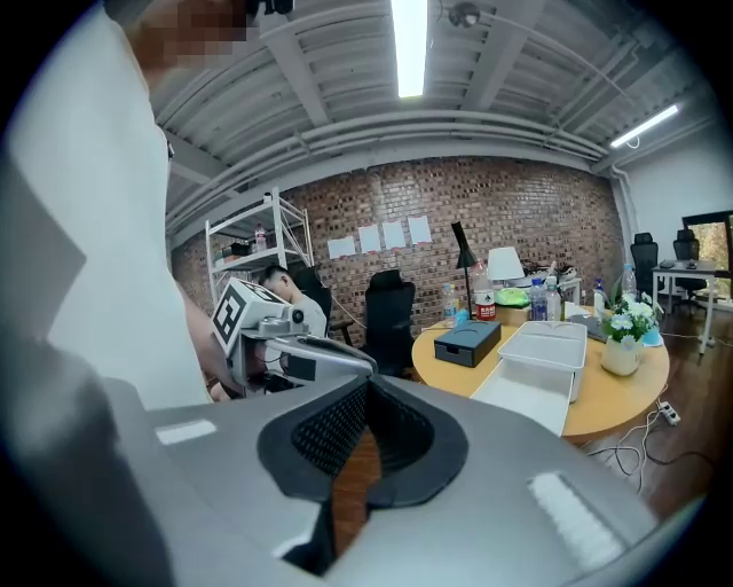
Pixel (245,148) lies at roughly 134 centimeters from the camera.
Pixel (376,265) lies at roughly 181 centimeters from the camera.
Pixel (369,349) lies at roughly 143 centimeters from the camera.
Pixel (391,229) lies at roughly 176 centimeters from the camera.
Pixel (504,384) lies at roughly 31 centimeters from the camera.
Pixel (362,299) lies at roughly 186 centimeters from the camera.
